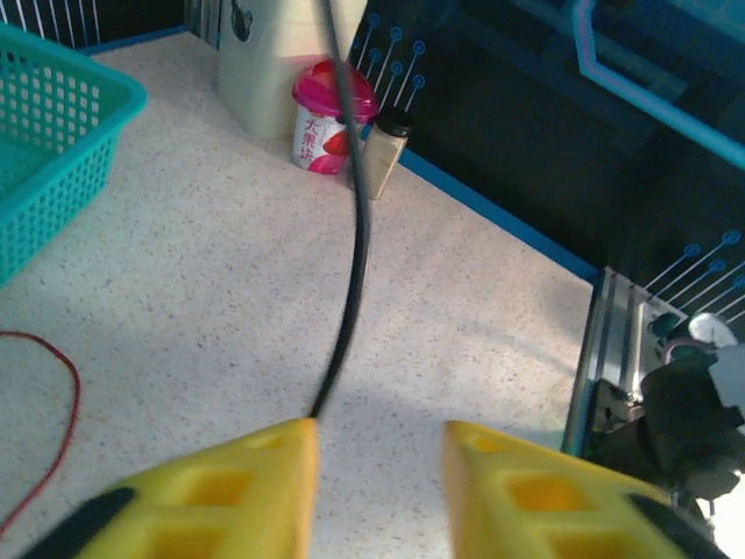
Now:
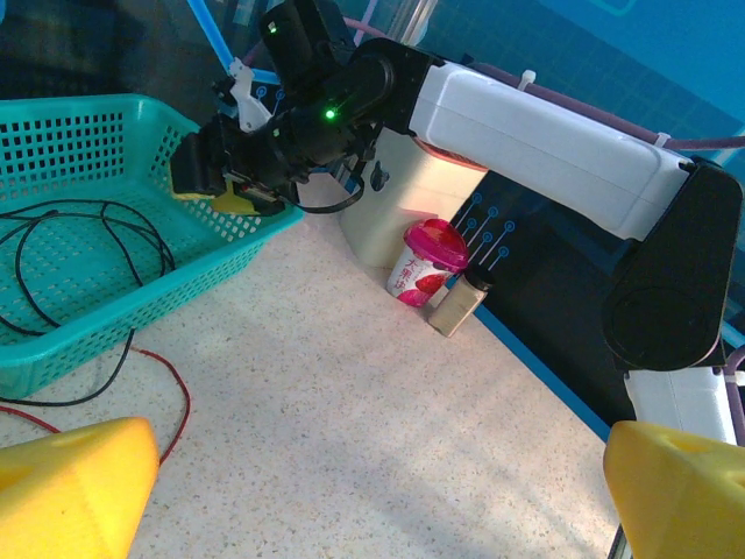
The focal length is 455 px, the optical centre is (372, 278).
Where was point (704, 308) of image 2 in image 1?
moved
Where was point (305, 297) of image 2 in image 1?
[195, 201]
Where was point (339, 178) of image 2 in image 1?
[205, 36]
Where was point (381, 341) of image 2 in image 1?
[300, 227]
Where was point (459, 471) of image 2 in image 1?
[415, 344]
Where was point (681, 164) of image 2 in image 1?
moved
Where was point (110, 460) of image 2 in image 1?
on the gripper
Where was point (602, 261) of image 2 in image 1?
[530, 66]
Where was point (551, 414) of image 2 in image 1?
[501, 251]
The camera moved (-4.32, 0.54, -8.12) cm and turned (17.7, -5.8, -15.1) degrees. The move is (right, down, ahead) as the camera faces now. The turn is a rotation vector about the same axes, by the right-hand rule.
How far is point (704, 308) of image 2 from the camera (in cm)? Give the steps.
In image 1: it moved, so can't triangulate
Depth by eye ~ 25.7 cm
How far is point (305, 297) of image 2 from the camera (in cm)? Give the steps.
In image 1: (195, 201)
Lens distortion: small
Without the rotation = (195, 201) rotated by (-17.7, 5.8, 15.1) degrees = (255, 306)
Disparity in x = 255 - 305 = -50 px
Pixels from centre = 255 - 372 = -117 px
Depth = (focal length * move right - pixels from centre * move ahead) / disparity = (455 * (-4.32) - (-117) * (-8.12)) / (-50) = (-1965.6 - 950.04) / (-50) = -2915.64 / (-50) = 58.3 cm
